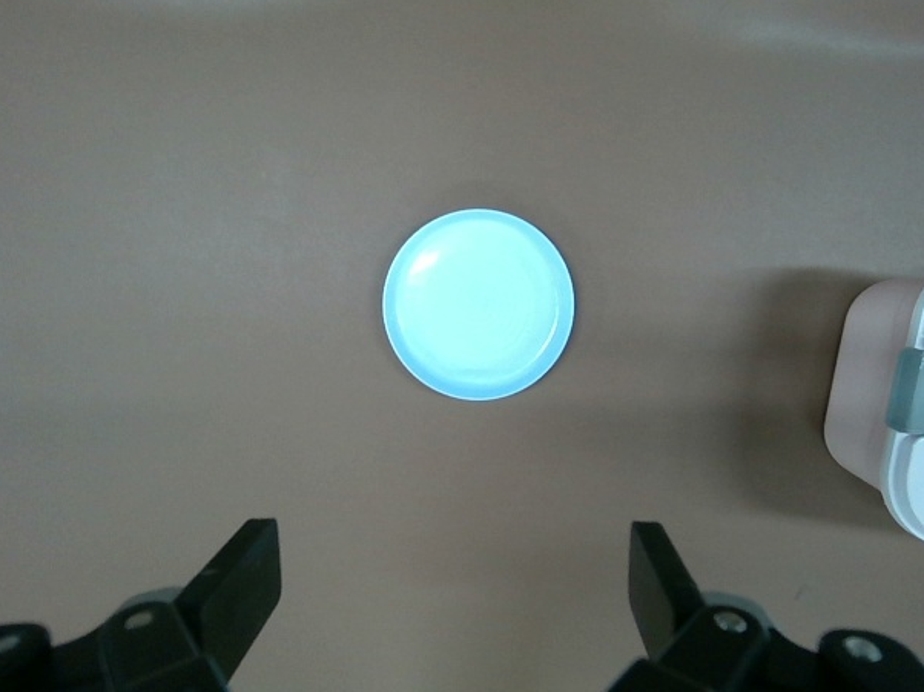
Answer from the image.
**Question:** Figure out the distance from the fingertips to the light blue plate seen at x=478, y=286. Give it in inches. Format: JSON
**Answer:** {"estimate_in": 17.3}

